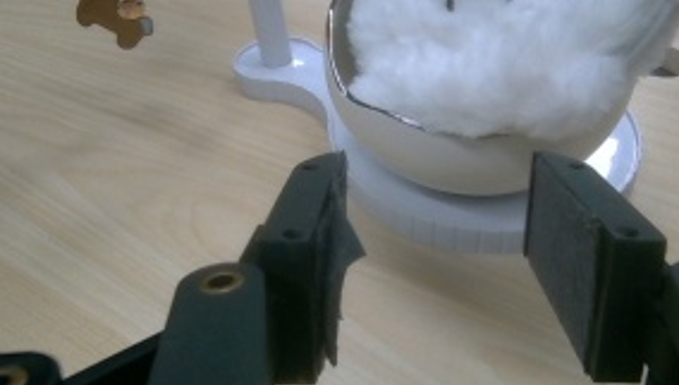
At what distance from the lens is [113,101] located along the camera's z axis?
347 mm

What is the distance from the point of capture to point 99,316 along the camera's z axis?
0.756 feet

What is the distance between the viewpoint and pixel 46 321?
9.14 inches

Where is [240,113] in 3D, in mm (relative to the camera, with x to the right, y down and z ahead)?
(-60, -49, 328)

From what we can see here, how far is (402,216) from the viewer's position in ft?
0.789

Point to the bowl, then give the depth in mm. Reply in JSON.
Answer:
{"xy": [460, 163], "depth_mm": 192}

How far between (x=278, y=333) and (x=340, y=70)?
0.517 ft

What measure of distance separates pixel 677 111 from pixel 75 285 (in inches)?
13.23

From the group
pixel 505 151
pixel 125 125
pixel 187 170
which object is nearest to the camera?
pixel 505 151

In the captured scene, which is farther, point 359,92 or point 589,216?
point 359,92

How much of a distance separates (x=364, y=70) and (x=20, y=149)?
0.724 feet

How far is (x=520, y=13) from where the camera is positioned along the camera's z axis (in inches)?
6.39

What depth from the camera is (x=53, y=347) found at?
0.222 meters

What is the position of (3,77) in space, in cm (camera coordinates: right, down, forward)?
(-23.3, -8.1, 38.0)

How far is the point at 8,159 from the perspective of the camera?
314mm

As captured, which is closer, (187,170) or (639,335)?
(639,335)

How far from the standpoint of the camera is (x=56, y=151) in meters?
0.315

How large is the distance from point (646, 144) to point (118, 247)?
0.281m
